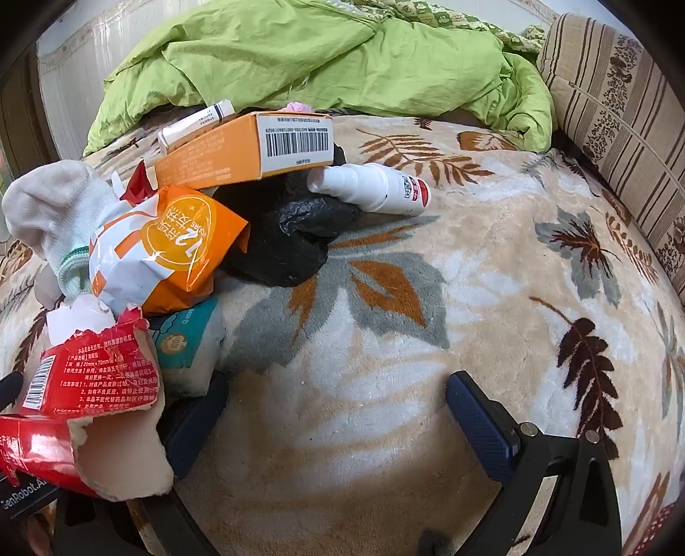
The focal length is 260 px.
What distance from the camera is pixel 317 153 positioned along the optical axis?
0.318 feet

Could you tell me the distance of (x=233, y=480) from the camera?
77mm

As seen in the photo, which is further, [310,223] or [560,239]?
[560,239]

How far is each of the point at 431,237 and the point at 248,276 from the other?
0.12 m

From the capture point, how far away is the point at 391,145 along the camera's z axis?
26.5 cm

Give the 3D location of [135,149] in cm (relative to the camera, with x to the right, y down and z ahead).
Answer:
(-35.0, -25.3, 30.0)

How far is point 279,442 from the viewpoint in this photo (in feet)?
0.29

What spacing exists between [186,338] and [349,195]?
0.325 feet

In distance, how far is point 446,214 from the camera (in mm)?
182

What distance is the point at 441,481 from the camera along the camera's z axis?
0.253ft

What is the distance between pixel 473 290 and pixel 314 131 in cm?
11.7

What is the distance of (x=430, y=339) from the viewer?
0.390 ft

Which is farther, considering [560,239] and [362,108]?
[362,108]

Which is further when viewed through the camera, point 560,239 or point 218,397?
point 560,239

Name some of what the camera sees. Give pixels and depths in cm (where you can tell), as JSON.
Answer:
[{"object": "small teal-and-white pouch", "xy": [190, 342], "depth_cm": 8.9}, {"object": "black plastic bag", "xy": [291, 231], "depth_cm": 11.5}, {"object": "narrow white box", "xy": [197, 124], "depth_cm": 11.8}, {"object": "orange-and-white wrapper", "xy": [167, 248], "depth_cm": 8.1}, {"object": "white spray bottle", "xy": [372, 188], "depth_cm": 12.9}, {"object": "torn red packet", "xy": [89, 377]}]

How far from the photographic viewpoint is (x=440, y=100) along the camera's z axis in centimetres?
34.5

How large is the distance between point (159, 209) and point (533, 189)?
1.084 ft

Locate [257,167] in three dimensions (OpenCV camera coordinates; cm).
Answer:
(-2.7, -4.2, 7.7)
